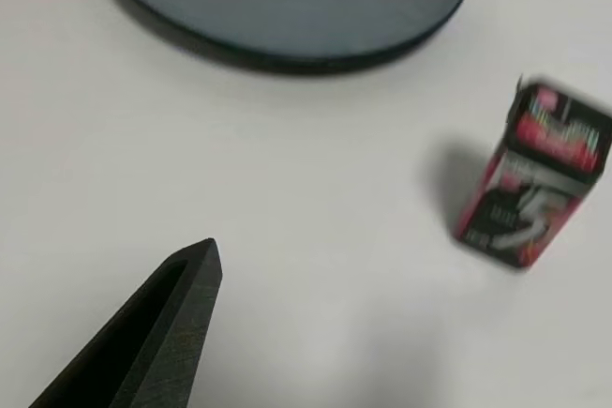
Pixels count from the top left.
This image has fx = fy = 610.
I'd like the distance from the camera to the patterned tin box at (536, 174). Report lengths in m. The depth of the patterned tin box at (536, 174) is 0.239 meters.
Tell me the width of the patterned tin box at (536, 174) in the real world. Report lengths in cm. The span of the patterned tin box at (536, 174) from edge to edge is 4.1 centimeters.
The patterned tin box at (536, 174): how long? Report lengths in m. Tip to tip, the patterned tin box at (536, 174) measures about 0.082 meters.
